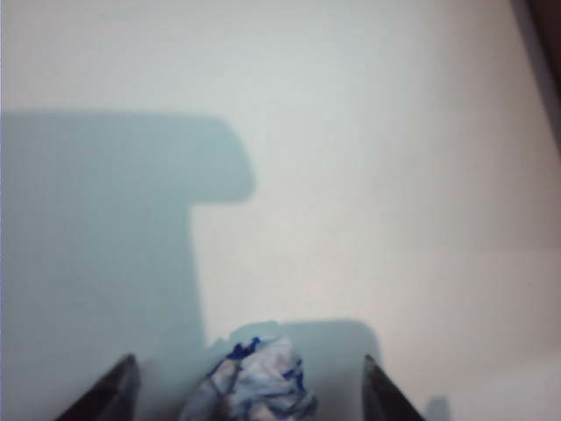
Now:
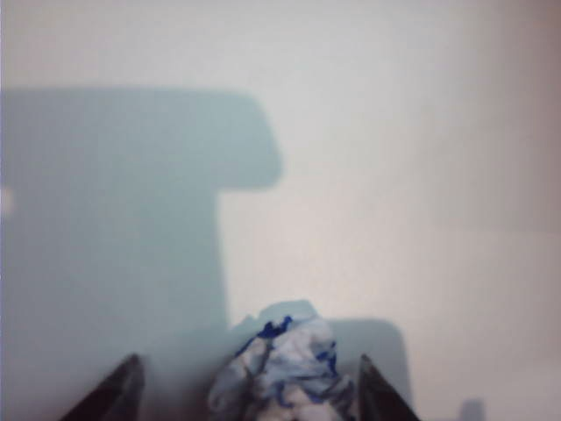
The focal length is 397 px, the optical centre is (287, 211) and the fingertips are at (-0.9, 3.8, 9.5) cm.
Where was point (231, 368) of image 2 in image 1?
[202, 390]
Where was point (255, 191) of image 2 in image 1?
[228, 207]
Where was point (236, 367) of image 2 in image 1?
[206, 388]
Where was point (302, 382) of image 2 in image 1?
[269, 400]
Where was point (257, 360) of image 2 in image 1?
[226, 380]
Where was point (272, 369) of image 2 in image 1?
[240, 389]
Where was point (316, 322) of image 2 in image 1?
[282, 342]
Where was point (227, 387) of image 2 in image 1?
[198, 407]
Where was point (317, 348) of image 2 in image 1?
[283, 367]
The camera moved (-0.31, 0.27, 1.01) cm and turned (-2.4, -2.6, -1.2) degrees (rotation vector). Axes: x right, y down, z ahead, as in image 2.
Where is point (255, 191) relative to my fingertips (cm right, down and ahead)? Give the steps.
In image 1: (228, 207)
Lens distortion: small
Corrected for the turn = (228, 207) rotated by (2.4, 2.6, 1.2) degrees = (247, 189)
Parallax in x = 247 - 255 = -8 px, too small to triangulate
Depth by eye ≈ 11.4 cm
Right of the camera = (x - centre x) * depth / focal length = (255 - 287) * 11.4 / 397 = -0.9 cm
Down from the camera = (y - centre y) * depth / focal length = (191 - 211) * 11.4 / 397 = -0.6 cm
From the fingertips = (right, down, depth) - fingertips = (-0.9, -0.6, 11.4) - (-0.9, 3.8, 9.5) = (0.0, -4.4, 1.9) cm
Between the fingers? no
